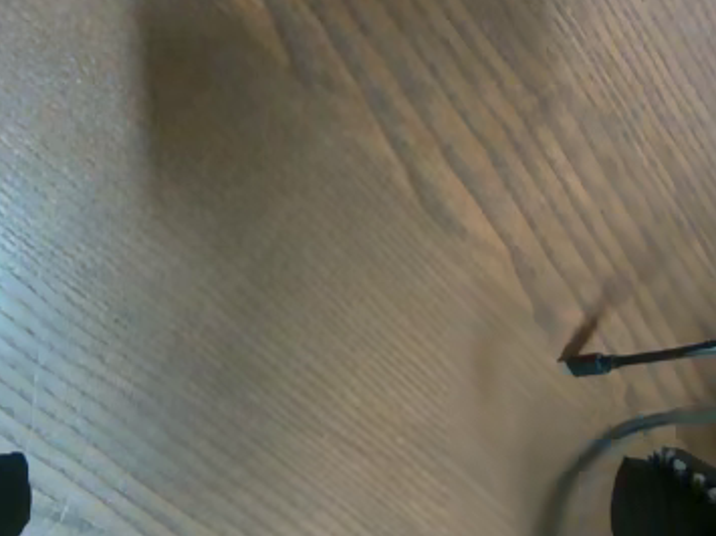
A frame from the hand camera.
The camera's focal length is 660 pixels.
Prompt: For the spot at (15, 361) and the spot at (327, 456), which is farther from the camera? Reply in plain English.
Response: Between the spot at (15, 361) and the spot at (327, 456), the one lying at greater depth is the spot at (327, 456).

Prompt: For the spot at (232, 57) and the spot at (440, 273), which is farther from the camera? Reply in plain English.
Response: Between the spot at (232, 57) and the spot at (440, 273), the one lying at greater depth is the spot at (440, 273).

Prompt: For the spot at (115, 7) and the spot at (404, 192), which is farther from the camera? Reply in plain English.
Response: Between the spot at (115, 7) and the spot at (404, 192), the one lying at greater depth is the spot at (404, 192).

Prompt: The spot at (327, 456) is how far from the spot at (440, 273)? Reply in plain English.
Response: In the real scene, the spot at (440, 273) and the spot at (327, 456) are separated by 9.3 centimetres, point to point.

